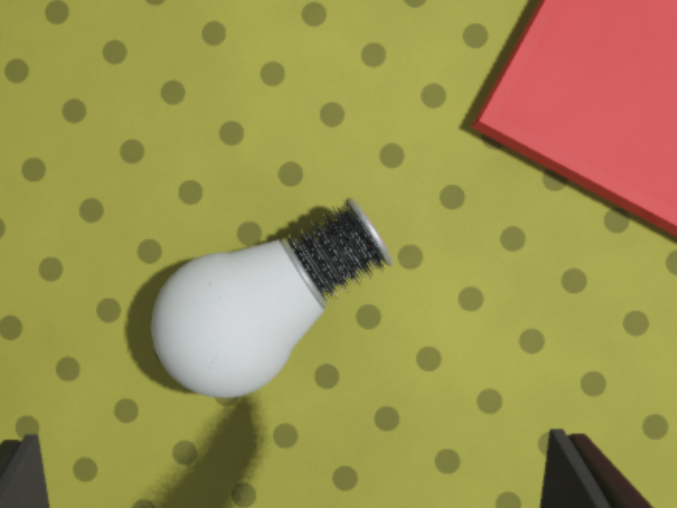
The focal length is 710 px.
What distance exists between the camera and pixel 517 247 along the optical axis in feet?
0.80

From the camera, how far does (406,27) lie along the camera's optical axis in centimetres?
24.1

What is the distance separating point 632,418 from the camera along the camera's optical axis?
247 mm

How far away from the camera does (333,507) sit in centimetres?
24.4

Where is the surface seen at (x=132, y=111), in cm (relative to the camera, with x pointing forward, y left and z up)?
(23.8, 7.1, 4.9)

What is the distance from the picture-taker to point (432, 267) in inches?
9.58

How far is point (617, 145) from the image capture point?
0.794ft

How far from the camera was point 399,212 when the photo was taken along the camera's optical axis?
0.796 feet

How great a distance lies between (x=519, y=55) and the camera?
0.757 feet

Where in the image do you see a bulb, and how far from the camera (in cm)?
(256,303), 20.1 cm
